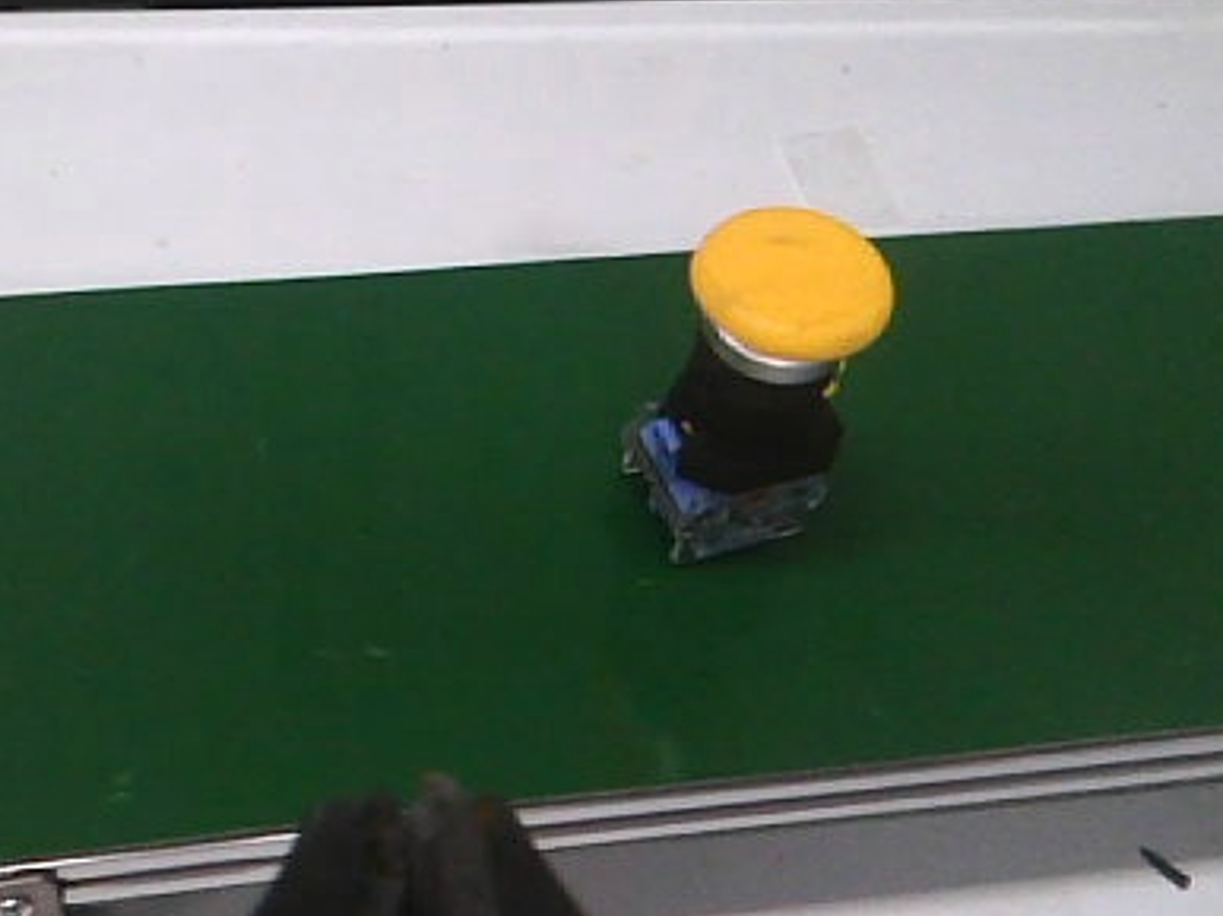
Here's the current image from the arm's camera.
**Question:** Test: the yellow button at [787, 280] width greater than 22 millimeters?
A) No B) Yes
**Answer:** B

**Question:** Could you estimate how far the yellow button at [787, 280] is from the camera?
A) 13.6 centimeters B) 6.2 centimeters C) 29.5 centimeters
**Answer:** C

